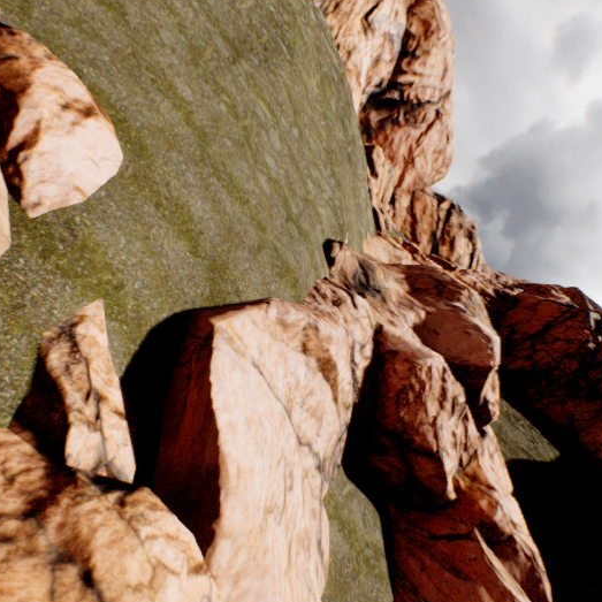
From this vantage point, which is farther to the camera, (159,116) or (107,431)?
(159,116)

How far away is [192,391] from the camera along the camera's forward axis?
6417 mm

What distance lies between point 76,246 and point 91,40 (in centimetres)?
616

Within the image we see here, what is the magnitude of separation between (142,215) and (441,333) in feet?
47.8

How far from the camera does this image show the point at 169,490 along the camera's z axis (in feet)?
19.6

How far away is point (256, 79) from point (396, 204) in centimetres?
4656

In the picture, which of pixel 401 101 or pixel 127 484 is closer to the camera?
pixel 127 484

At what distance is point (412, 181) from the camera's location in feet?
198

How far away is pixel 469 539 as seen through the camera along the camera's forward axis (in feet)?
43.6

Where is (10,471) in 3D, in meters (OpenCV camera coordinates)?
(-3.02, 1.77, 3.66)

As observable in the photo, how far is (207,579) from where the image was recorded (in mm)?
4423

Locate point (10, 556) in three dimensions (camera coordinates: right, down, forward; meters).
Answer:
(-2.41, 2.12, 2.91)

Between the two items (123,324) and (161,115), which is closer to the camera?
(123,324)

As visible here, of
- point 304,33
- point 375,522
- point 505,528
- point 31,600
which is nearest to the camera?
point 31,600

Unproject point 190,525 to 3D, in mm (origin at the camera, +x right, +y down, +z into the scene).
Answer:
(-1710, 3452, 5546)

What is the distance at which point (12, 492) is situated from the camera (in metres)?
3.45

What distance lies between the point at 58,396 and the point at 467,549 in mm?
14357

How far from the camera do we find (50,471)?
12.8 feet

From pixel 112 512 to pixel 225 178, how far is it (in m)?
9.39

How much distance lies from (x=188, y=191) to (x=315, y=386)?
21.5ft

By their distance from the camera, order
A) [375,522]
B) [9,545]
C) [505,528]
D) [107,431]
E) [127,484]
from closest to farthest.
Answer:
[9,545] < [127,484] < [107,431] < [375,522] < [505,528]

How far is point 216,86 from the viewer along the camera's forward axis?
13.1m

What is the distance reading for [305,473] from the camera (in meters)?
10.1
